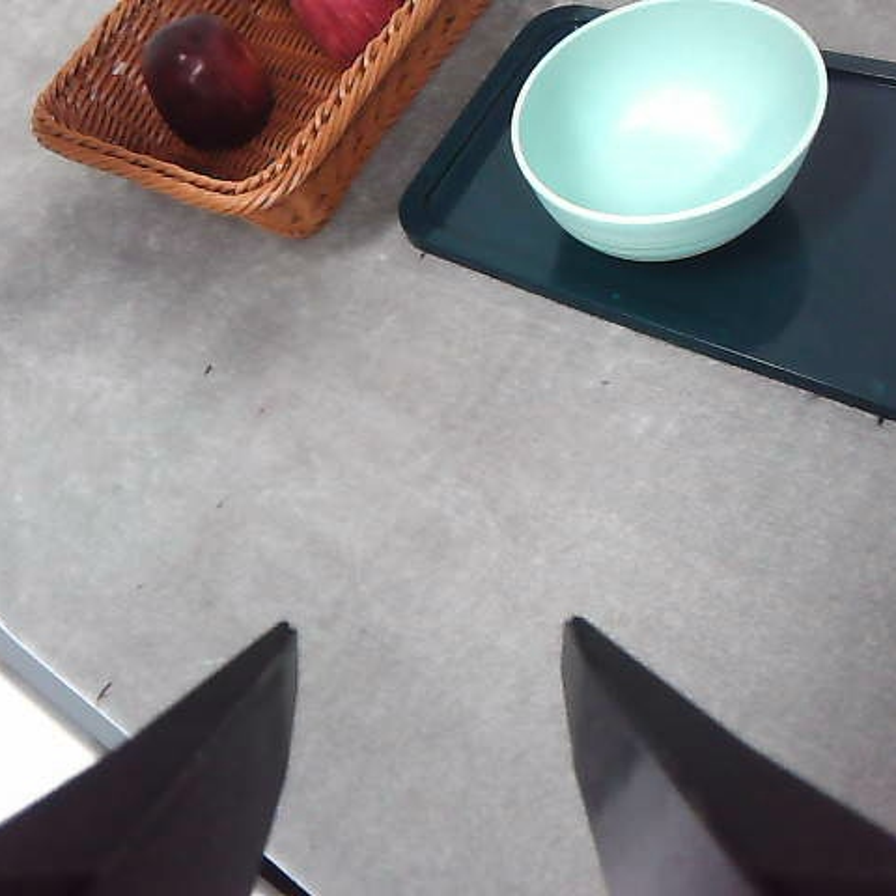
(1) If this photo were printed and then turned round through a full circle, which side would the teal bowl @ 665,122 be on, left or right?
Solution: right
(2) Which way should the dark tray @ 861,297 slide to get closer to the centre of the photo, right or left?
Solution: left
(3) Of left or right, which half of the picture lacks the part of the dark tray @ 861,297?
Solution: left
